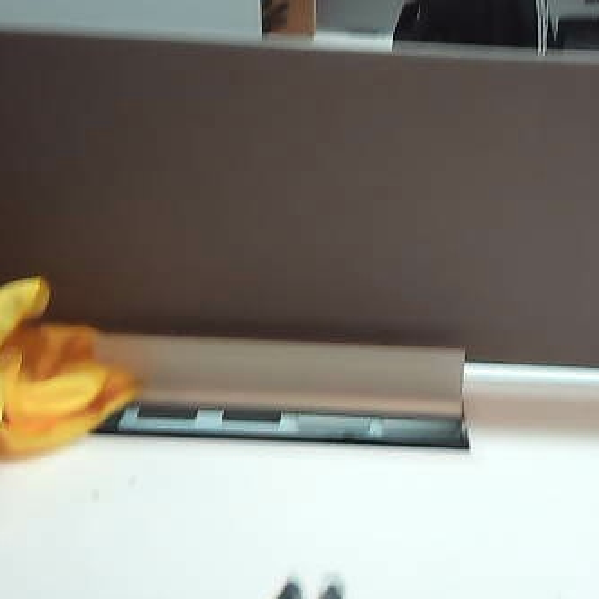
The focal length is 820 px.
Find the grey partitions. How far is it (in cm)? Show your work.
Location: (374, 197)
Edge pixels: (356, 340), (368, 55)
Size in pixels = √((368 - 356)² + (340 - 55)²) = 285 px
Actual size ≈ 28.8 cm
Depth = focal length · actual size / size in pixels = 820 · 28.8 / 285 = 82.9 cm
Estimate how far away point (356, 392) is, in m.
0.834
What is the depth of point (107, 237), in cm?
80.7
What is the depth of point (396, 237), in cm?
80.8
